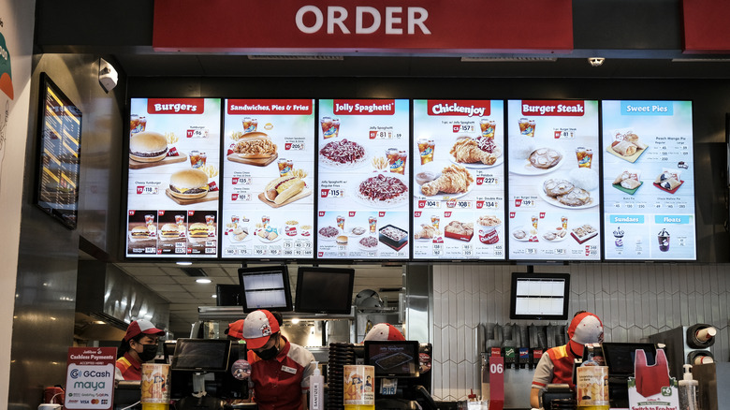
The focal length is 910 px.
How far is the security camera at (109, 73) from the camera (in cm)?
746.1
